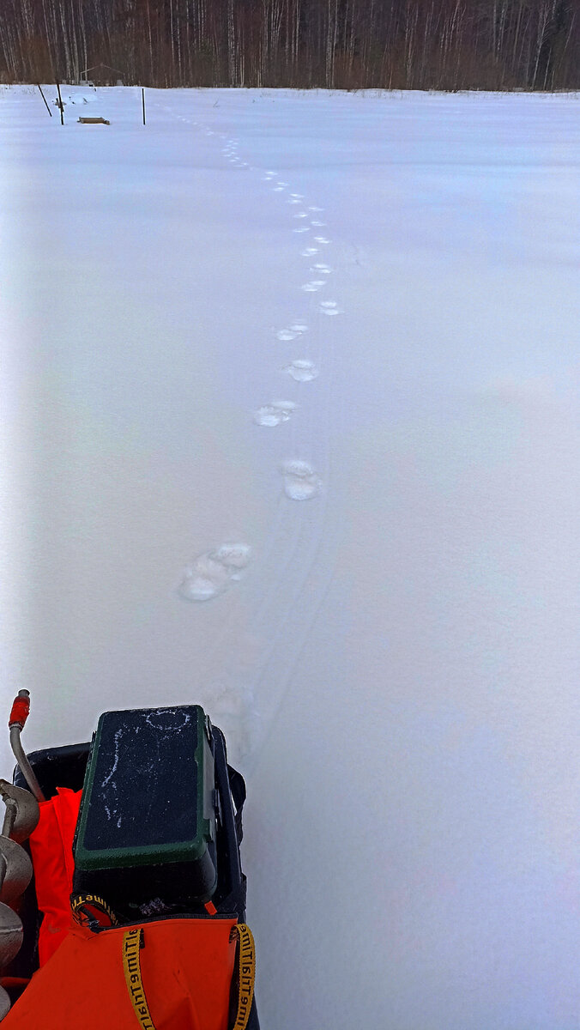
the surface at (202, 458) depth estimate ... 2.944 meters
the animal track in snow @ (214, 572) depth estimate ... 2.405 meters
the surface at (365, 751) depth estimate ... 1.887 meters
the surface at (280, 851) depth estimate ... 1.706 meters
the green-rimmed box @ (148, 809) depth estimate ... 1.308 meters
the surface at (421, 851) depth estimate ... 1.697 meters
